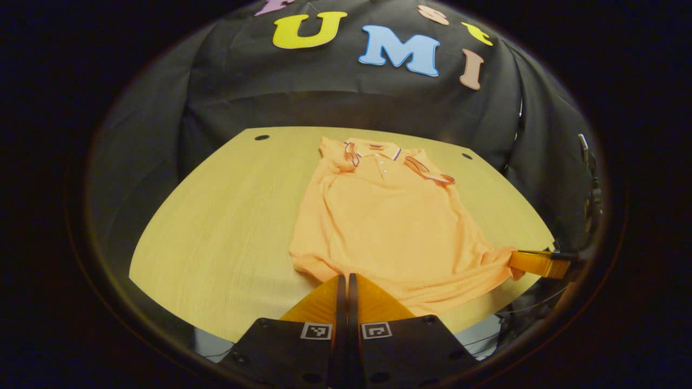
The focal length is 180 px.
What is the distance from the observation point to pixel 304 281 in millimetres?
198

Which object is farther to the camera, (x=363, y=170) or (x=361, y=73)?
(x=361, y=73)

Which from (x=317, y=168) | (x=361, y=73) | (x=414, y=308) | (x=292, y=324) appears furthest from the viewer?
(x=361, y=73)

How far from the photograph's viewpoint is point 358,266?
22.3 centimetres

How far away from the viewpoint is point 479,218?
1.004 feet

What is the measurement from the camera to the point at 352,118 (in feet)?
2.27

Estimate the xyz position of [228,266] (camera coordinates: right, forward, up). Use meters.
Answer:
(-0.173, 0.194, -0.112)

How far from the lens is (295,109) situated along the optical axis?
0.66 meters

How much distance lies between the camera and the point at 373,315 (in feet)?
0.27

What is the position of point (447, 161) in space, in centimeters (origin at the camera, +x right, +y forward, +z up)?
(35.5, 51.8, 15.2)

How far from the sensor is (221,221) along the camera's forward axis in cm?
25.5

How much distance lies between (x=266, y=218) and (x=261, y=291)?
14.2 centimetres

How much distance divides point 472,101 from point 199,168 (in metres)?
1.10

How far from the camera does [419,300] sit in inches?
6.67

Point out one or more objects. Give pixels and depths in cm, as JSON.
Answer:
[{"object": "orange polo shirt", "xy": [386, 221], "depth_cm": 29.0}, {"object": "collar", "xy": [373, 148], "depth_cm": 50.9}, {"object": "light wooden table", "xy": [227, 226], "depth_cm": 24.8}]

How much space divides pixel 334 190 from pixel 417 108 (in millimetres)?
609

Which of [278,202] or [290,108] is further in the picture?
[290,108]

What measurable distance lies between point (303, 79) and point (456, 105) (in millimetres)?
690
